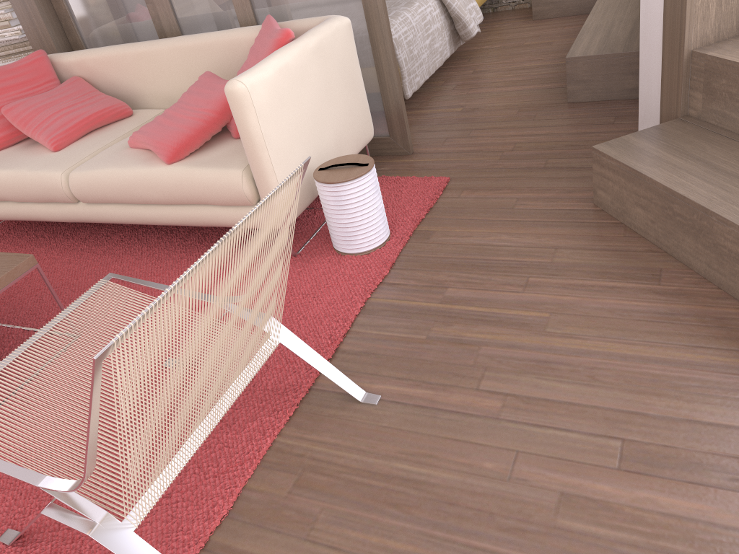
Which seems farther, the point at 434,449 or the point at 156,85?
the point at 156,85

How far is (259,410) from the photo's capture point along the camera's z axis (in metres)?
1.87

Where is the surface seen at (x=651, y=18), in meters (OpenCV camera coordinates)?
(1.06, -0.98, 2.42)

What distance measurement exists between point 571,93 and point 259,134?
1868 millimetres

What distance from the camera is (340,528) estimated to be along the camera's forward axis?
1499mm

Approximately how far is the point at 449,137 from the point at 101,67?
190cm

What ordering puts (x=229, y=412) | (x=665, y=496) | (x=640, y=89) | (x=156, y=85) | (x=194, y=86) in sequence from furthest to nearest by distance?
(x=156, y=85)
(x=194, y=86)
(x=640, y=89)
(x=229, y=412)
(x=665, y=496)

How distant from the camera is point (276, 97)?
233cm

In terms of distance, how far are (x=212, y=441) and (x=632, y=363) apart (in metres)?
1.18

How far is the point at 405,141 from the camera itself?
3222 mm

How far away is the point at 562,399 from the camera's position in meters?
1.68

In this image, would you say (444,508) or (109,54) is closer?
(444,508)

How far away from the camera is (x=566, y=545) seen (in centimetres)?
135

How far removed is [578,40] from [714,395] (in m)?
2.47

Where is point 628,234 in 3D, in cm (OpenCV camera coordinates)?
(91, -15, 225)

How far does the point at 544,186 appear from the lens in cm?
268

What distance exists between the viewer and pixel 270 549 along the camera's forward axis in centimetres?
149

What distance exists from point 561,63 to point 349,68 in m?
1.75

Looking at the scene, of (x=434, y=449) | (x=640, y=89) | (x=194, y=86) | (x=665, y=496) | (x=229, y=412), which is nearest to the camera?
(x=665, y=496)

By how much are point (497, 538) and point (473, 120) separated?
2.53m

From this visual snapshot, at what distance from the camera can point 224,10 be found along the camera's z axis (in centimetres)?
328

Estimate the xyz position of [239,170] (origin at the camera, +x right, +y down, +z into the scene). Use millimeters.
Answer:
(-488, -399, 2398)

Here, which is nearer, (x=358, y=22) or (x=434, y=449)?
(x=434, y=449)
